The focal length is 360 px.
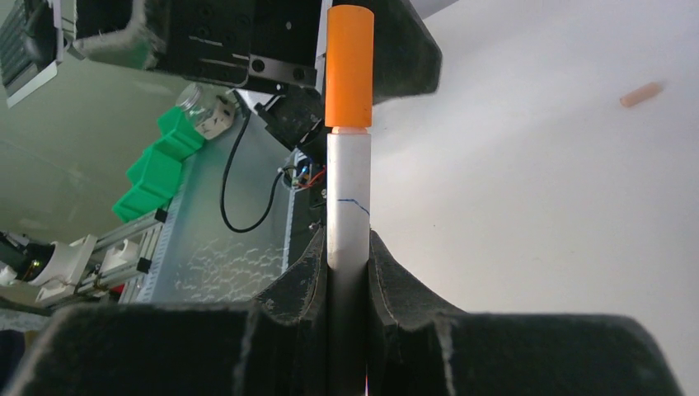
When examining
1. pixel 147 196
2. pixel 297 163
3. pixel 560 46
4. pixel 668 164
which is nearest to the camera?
pixel 668 164

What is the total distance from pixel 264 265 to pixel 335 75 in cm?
49.5

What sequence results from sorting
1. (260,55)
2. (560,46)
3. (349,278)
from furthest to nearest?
(560,46), (260,55), (349,278)

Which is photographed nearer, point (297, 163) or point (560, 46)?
point (560, 46)

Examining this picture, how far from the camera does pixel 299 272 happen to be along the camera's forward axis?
99 millimetres

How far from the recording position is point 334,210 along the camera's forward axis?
3.80 inches

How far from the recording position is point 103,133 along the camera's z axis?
1517 millimetres

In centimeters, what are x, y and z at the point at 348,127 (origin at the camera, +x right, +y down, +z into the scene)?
(-0.1, -1.8, 9.3)

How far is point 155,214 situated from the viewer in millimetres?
787

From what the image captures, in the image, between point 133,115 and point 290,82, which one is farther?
point 133,115

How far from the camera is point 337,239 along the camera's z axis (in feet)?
0.317

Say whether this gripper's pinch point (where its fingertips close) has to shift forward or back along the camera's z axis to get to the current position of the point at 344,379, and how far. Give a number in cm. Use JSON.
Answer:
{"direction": "back", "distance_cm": 5.5}

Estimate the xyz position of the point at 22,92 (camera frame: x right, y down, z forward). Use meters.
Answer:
(-0.678, -0.216, 0.724)

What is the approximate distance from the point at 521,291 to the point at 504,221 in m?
0.078

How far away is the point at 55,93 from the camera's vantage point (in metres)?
1.366

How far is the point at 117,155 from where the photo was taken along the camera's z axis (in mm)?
1590

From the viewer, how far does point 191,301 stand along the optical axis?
0.602 meters

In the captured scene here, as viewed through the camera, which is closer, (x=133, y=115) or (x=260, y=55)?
(x=260, y=55)

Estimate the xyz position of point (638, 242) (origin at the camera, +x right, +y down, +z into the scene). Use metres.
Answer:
(0.251, 0.039, 0.308)

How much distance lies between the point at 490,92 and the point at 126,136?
63.19 inches

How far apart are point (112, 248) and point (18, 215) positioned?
1285 mm

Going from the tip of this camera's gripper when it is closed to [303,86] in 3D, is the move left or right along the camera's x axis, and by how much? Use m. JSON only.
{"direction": "left", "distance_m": 0.022}

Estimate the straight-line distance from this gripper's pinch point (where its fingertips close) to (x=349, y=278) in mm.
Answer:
53

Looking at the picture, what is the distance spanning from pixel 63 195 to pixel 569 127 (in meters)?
2.032

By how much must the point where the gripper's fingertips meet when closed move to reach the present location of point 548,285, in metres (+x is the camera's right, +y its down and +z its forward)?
(0.185, 0.064, 0.180)

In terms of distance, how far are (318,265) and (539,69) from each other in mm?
469

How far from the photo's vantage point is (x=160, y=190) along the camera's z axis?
0.803 metres
